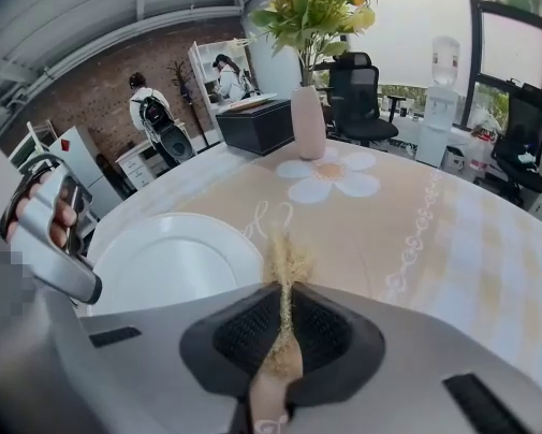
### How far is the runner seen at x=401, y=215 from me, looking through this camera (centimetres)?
The depth is 15.2 centimetres.

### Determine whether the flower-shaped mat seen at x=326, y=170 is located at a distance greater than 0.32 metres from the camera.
nope

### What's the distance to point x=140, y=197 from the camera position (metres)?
Estimated at 0.370 metres.

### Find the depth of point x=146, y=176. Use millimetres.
It's roughly 2179 millimetres from the lens.

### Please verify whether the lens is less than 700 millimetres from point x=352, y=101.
nope

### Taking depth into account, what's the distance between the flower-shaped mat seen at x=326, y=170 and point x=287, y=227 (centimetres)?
Just about 12.9 centimetres.

